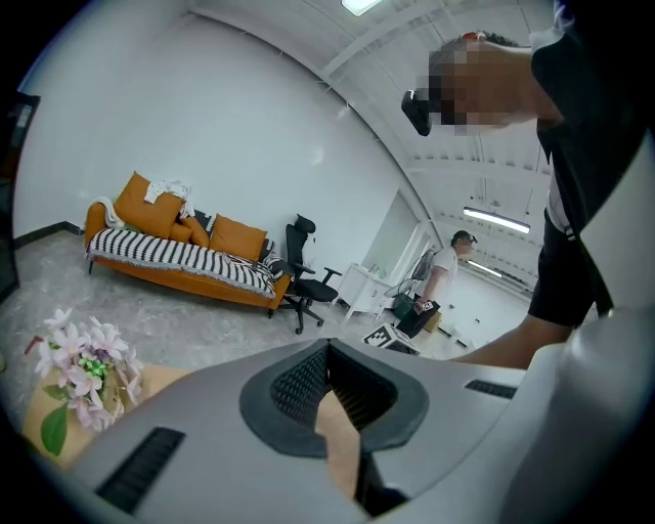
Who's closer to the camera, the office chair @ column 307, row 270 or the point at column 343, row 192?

office chair @ column 307, row 270

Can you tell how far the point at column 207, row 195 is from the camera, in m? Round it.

1.21

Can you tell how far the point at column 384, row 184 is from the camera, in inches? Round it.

92

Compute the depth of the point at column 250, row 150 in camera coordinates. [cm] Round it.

125

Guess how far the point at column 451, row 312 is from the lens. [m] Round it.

4.50

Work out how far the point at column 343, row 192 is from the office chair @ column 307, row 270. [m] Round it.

1.29

